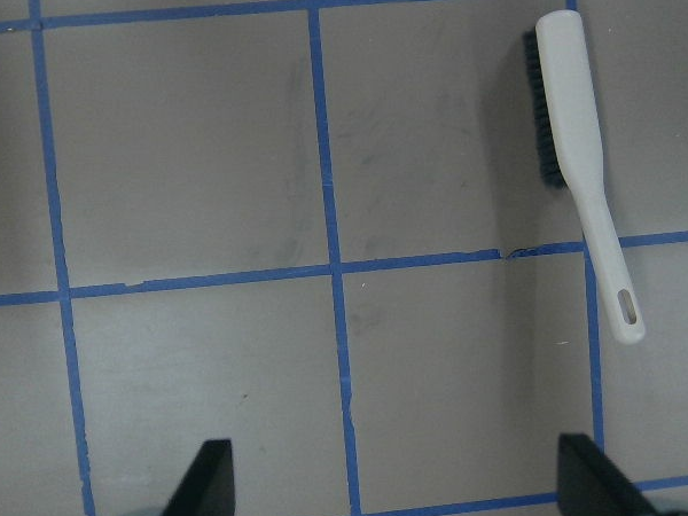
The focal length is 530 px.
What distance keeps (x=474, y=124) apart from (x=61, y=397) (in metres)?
0.453

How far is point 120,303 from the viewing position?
0.486m

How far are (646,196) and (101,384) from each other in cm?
53.5

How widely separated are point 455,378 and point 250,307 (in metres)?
0.203

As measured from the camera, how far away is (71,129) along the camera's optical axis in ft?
1.553

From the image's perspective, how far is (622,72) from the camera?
48.4 centimetres

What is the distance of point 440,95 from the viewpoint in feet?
1.578

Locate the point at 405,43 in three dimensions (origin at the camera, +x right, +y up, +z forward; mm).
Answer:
(56, 195, 477)

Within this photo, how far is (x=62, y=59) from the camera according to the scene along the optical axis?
1.540 feet

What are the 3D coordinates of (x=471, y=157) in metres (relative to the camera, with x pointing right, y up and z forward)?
(0.118, 0.093, 0.485)

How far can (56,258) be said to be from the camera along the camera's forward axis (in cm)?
48.1

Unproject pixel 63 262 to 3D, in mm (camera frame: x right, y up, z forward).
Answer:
(-251, -4, 481)

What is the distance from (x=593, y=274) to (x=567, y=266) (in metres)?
0.027

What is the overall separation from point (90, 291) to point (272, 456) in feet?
0.738

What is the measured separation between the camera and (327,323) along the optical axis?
0.492 metres

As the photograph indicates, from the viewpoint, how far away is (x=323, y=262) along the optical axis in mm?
488

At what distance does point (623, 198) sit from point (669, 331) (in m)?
0.137

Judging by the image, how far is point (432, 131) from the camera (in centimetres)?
48.3
